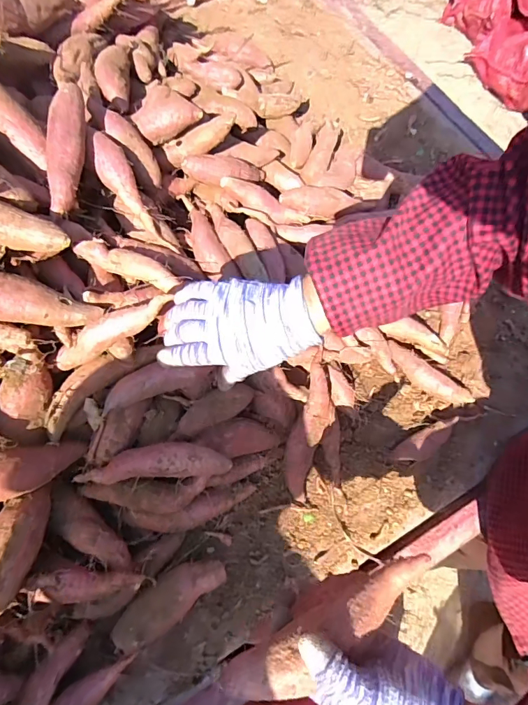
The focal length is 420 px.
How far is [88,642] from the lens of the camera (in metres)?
0.521

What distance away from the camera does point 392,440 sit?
0.624 metres

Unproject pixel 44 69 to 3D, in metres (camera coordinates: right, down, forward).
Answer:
(-0.328, -0.422, 0.630)

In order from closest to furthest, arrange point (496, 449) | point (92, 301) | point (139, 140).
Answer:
point (92, 301) → point (139, 140) → point (496, 449)

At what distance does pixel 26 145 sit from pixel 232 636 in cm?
65.1

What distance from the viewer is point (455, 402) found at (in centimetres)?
64.0

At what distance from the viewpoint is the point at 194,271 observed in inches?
22.50

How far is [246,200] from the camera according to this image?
634 millimetres

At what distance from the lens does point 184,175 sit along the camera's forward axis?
0.632m

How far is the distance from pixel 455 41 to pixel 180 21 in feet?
6.291

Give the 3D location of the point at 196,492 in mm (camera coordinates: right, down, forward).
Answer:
(-85, 175, 531)

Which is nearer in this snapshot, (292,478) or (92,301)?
(92,301)

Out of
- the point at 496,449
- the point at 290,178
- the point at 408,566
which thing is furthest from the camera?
the point at 290,178

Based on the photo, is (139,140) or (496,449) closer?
(139,140)

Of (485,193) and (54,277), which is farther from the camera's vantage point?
(54,277)

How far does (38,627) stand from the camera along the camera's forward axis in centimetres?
48.1

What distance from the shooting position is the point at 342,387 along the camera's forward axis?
2.017 ft

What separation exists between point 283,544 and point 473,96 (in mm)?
2365

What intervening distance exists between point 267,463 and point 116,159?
17.31 inches

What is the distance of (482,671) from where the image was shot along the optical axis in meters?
0.999

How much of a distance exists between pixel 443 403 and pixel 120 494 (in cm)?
47.9

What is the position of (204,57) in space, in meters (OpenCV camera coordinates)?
(-0.109, -0.540, 0.772)

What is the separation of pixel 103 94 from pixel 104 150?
5.84 inches
